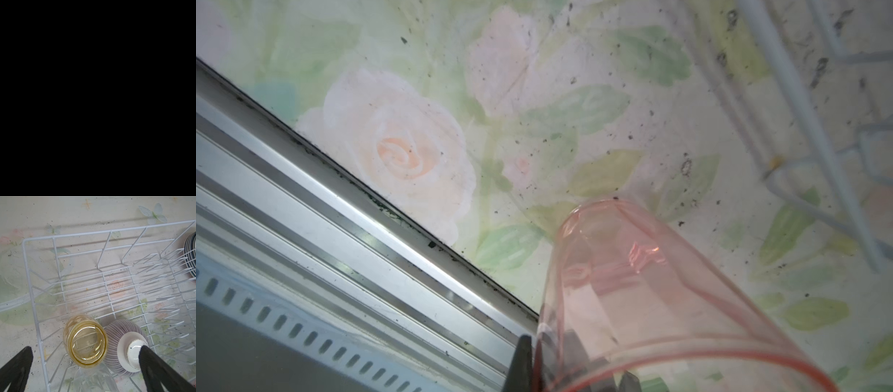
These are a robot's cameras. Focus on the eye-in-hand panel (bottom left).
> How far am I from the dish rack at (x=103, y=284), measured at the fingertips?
23.2 centimeters
